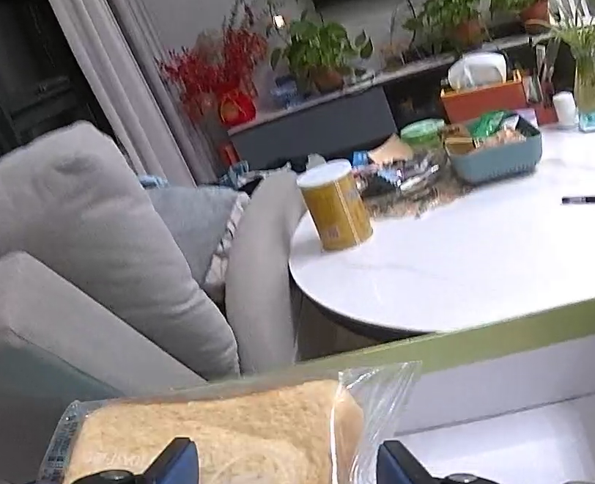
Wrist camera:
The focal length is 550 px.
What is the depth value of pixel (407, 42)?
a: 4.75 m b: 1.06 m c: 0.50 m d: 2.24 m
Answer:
d
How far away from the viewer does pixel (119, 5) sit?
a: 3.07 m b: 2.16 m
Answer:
b
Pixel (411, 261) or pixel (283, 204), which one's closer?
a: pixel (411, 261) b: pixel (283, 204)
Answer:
a
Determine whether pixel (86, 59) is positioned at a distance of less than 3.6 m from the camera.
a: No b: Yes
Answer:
b
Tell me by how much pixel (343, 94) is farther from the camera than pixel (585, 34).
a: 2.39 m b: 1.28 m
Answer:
b
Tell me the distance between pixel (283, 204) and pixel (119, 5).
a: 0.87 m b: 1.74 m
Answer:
b
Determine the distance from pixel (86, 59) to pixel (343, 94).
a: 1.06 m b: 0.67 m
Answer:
a
